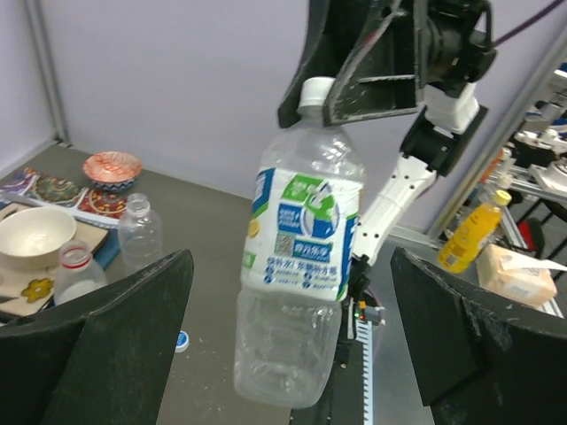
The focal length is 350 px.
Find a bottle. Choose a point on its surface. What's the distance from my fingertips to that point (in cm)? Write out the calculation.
Where the fingertips would meet: at (290, 257), depth: about 14.9 cm
Bottle: at (310, 181), depth: about 19.1 cm
Forward = object depth - fingertip depth = 19.1 - 14.9 = 4.2 cm
Right of the fingertips: about 1.1 cm
Down from the fingertips: about -3.7 cm
Total distance = sqrt(forward^2 + right^2 + down^2) = sqrt(4.2^2 + 1.1^2 + (-3.7)^2) = 5.7 cm
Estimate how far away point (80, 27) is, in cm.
74.2
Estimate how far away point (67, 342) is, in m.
0.070
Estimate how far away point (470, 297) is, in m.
0.091
